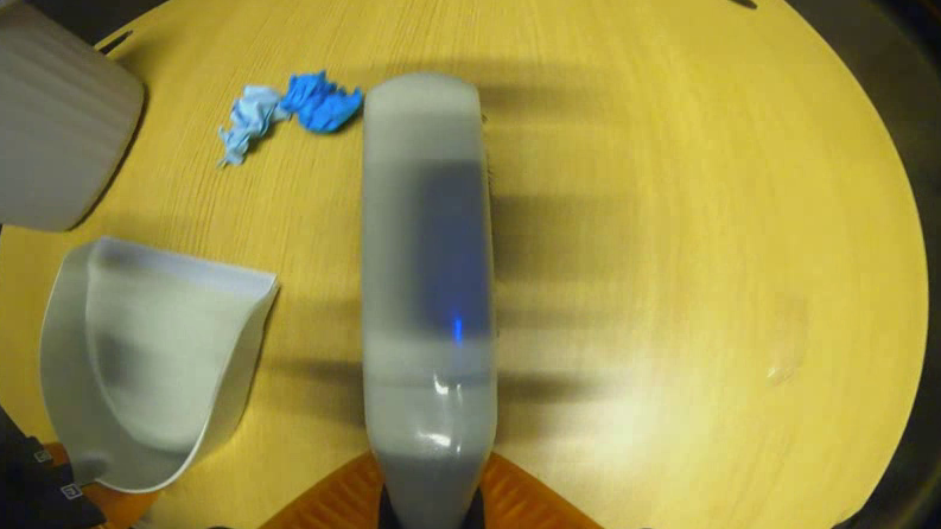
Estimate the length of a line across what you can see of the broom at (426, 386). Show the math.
Real span ~ 3.6 cm
Endpoints: (363, 389), (496, 383)
Span in the image = sqrt((496 - 363)**2 + (389 - 383)**2) = 133 px
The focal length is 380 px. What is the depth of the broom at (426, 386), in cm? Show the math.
Distance = focal length * real span / span in the image = 380 * 3.6 / 133 = 10.3 cm
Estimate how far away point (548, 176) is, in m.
0.180
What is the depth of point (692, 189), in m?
0.165
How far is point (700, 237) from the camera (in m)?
0.163
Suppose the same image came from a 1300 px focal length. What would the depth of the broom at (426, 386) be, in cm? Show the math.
Distance = focal length * real span / span in the image = 1300 * 3.6 / 133 = 35.2 cm
